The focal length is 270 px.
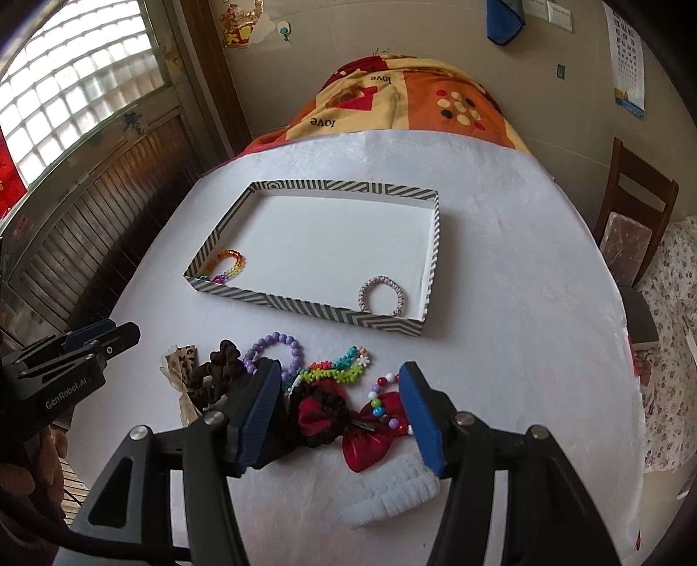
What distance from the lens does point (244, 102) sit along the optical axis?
69.3 cm

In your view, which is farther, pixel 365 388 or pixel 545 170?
pixel 545 170

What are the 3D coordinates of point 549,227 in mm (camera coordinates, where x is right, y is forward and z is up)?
(363, 334, 119)

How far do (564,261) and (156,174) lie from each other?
0.896 meters

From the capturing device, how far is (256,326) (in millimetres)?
314

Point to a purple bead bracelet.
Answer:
(279, 353)

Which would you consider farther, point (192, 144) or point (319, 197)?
point (192, 144)

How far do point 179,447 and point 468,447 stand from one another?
0.086m

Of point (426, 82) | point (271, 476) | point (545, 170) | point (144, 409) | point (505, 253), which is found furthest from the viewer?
point (426, 82)

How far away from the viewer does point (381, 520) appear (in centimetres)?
17.5

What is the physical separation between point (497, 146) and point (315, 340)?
50.3cm

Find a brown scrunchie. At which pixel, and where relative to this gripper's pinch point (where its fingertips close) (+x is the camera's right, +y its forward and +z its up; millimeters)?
[216, 374], offset (-129, 126, -45)

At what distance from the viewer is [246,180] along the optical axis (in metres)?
0.491

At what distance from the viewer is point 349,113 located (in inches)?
18.70

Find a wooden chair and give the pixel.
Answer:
[636,217]

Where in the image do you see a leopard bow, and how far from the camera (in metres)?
(181, 374), 0.259 metres

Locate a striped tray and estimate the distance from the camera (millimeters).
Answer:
(304, 304), 287 millimeters

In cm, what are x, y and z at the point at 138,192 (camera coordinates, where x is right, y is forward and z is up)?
(-48.8, 48.7, 26.1)

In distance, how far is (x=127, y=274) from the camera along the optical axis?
1.636ft

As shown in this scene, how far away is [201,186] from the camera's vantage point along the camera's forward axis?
0.540 m

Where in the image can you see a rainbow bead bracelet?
(229, 265)

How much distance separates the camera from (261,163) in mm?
490

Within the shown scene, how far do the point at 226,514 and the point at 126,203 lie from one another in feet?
2.266
